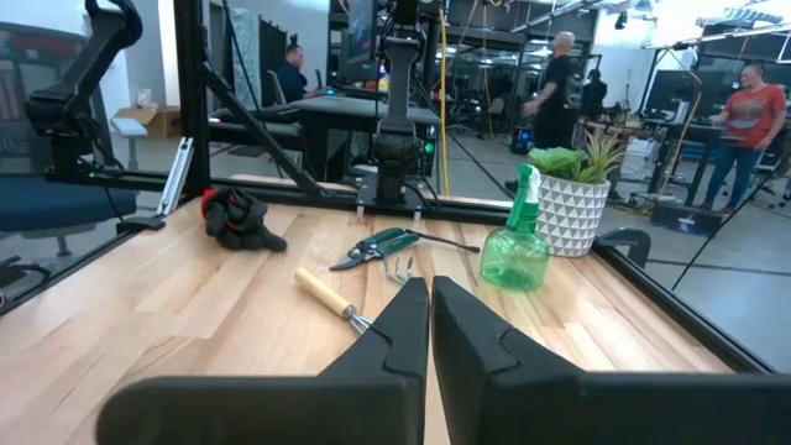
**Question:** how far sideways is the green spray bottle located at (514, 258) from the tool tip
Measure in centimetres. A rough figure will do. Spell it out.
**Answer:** Right by fourteen centimetres

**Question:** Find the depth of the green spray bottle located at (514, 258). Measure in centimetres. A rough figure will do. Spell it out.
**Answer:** Fifty-one centimetres

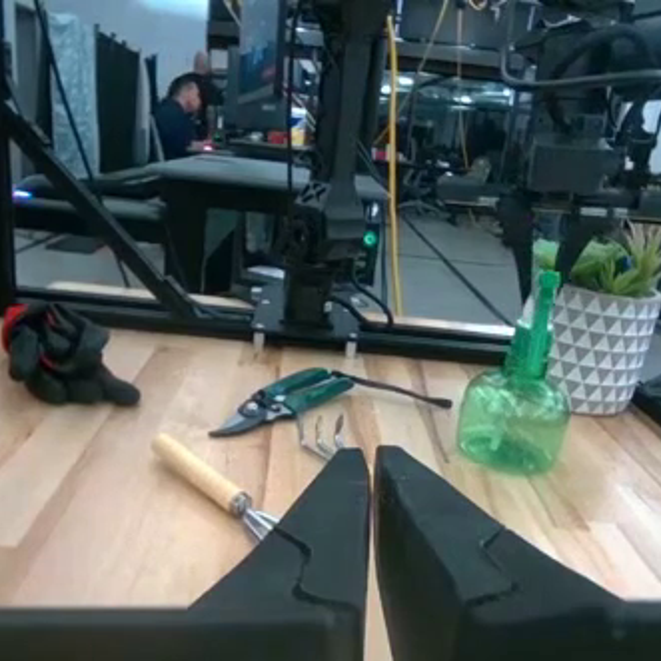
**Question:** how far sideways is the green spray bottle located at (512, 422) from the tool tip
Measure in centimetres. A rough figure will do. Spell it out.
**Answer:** Right by fifteen centimetres

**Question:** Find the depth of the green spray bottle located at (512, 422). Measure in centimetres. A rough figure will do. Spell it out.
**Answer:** Fifty-one centimetres

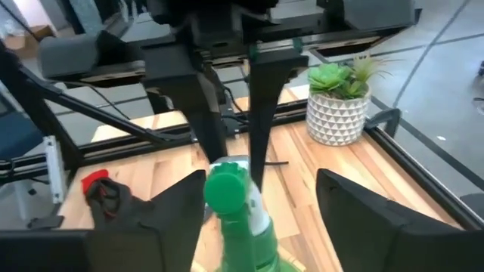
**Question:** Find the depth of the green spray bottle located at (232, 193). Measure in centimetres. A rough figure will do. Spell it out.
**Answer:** Eight centimetres

